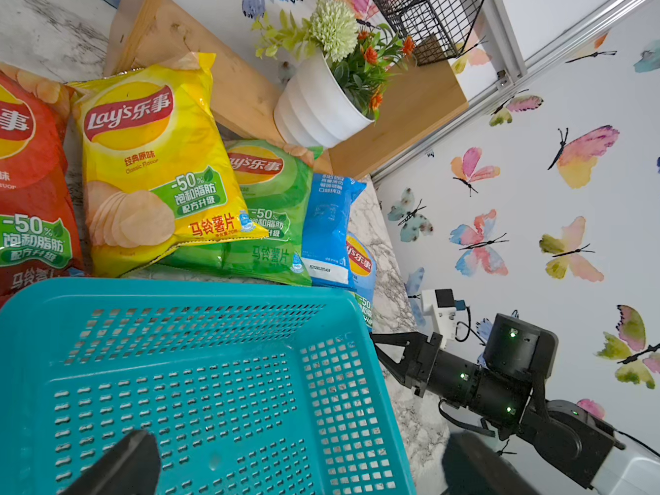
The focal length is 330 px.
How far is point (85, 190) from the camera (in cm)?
28.4
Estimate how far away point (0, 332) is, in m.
0.17
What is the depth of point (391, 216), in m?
0.96
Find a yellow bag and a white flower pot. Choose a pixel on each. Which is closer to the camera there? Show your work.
Yellow bag: pixel (162, 190), depth: about 28.4 cm
White flower pot: pixel (317, 116), depth: about 45.0 cm
Depths: 28.4 < 45.0
Answer: yellow bag
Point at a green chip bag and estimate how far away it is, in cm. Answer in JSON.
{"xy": [274, 175], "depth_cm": 38.3}
